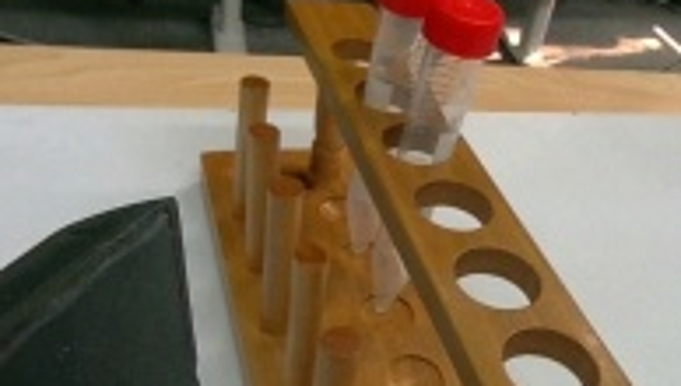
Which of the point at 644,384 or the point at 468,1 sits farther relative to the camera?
the point at 644,384

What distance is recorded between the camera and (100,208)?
32.7 centimetres

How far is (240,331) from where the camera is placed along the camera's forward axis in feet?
0.86

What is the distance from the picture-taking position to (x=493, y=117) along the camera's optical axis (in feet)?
1.41

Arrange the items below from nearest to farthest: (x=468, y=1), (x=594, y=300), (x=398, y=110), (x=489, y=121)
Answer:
(x=468, y=1), (x=398, y=110), (x=594, y=300), (x=489, y=121)

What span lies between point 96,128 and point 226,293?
0.415 feet

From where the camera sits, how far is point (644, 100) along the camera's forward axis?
1.732ft

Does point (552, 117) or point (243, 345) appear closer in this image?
point (243, 345)

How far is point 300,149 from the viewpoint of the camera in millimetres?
352

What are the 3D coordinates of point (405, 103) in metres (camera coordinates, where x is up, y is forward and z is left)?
(0.029, 0.248, -0.022)

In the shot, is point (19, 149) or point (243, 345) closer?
point (243, 345)

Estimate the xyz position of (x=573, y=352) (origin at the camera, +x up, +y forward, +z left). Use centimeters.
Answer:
(-3.8, 17.5, -5.5)

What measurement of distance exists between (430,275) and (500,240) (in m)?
0.03

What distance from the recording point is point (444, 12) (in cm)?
20.2

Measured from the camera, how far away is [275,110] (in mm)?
407

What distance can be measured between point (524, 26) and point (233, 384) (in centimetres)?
177.9

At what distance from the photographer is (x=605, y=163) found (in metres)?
0.41

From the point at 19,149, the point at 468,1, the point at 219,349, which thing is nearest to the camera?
the point at 468,1

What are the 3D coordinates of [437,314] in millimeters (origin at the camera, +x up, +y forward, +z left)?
(-29, 183, -24)

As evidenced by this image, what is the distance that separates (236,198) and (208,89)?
6.37 inches

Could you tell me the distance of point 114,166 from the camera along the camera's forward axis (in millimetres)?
351

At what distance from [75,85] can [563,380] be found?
299 millimetres

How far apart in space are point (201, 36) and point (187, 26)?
54mm
